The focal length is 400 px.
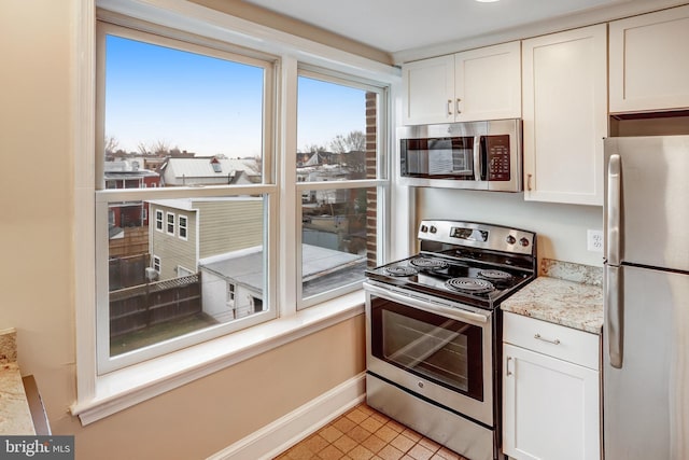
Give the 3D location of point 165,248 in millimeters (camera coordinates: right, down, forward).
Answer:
(-841, 86, 1895)

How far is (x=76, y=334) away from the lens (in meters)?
1.49

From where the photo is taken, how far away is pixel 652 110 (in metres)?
1.82

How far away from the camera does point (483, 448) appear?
2035mm

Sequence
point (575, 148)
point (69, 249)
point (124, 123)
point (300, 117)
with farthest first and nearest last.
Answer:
point (300, 117)
point (575, 148)
point (124, 123)
point (69, 249)

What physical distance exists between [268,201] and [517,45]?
161cm

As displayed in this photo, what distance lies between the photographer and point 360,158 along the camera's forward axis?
285 centimetres

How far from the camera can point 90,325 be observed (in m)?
1.52

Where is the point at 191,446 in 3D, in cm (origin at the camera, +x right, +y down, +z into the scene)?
(-69, 97, 182)

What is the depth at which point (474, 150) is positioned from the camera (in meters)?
2.31

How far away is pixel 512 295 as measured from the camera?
6.85ft

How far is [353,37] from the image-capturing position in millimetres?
2395

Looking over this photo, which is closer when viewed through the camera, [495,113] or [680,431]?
[680,431]

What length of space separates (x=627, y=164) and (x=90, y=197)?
204 centimetres

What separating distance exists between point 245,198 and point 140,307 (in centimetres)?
74

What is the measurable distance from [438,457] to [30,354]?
1906mm

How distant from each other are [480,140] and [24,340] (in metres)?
2.25

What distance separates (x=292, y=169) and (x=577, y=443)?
1.91m

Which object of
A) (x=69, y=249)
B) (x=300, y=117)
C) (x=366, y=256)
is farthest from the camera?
(x=366, y=256)

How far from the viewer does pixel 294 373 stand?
88.6 inches

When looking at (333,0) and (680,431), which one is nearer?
(680,431)

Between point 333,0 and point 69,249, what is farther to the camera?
point 333,0

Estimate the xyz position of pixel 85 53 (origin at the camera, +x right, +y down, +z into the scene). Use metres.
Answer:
(-0.93, -0.63, 1.45)
